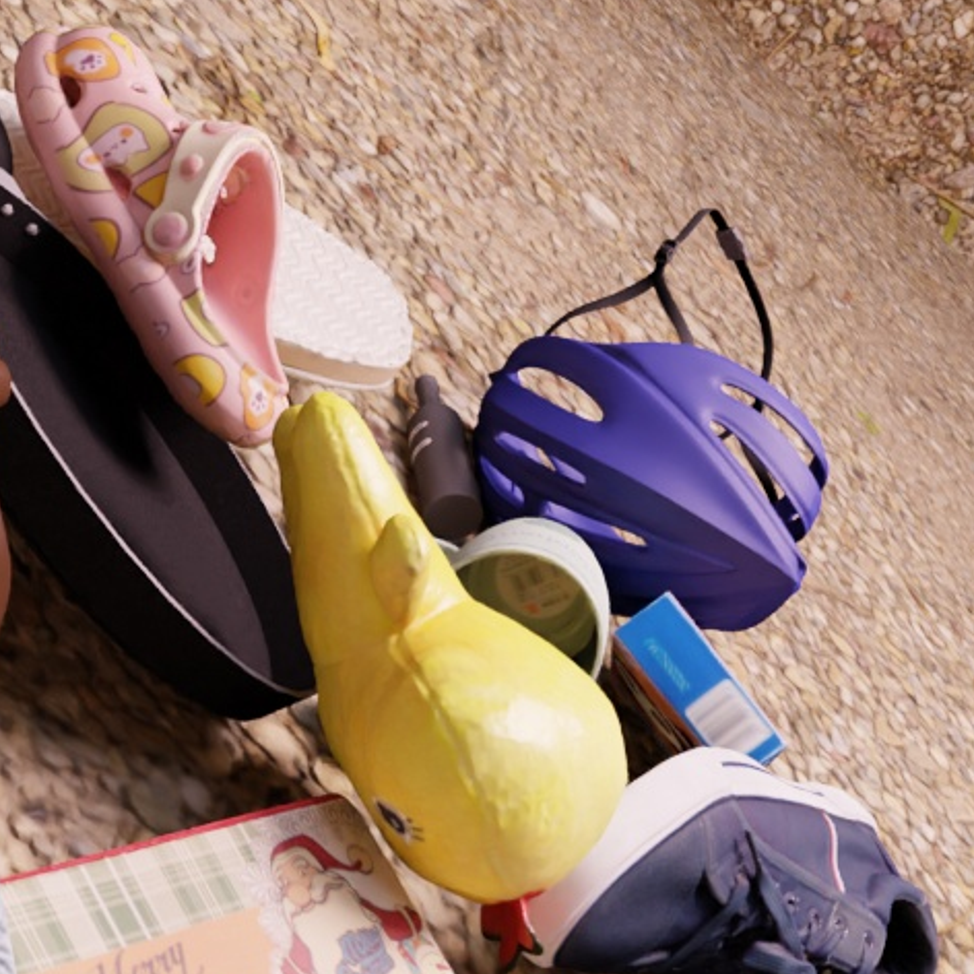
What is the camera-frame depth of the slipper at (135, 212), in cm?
76.2
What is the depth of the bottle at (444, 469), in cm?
96.8
